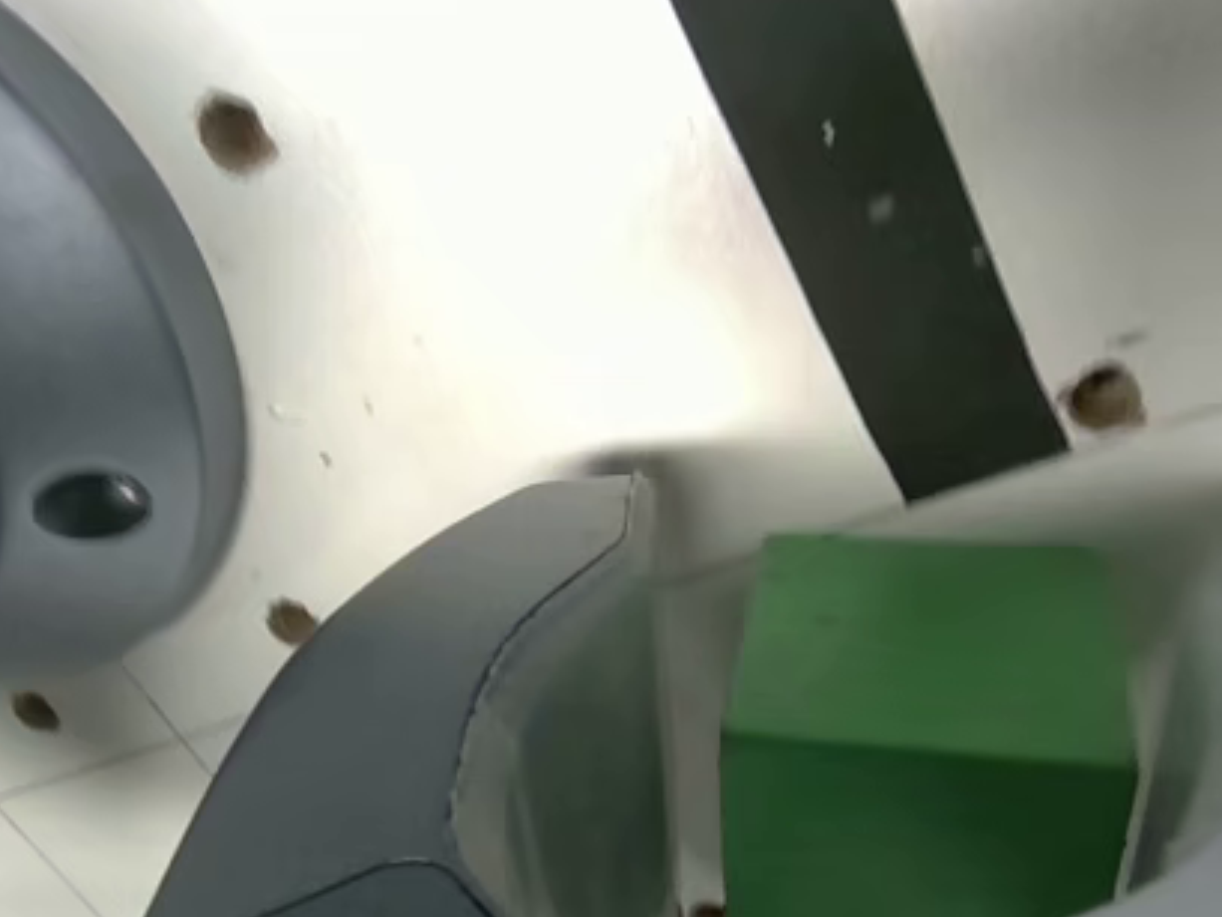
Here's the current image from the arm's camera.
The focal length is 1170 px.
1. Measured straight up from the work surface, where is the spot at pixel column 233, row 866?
Its height is 8.2 cm.
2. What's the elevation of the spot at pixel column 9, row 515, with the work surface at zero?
It's 2.3 cm up.
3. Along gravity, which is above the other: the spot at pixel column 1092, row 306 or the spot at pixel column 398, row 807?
The spot at pixel column 398, row 807 is higher.
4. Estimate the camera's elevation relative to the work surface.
It's 12.8 cm up.
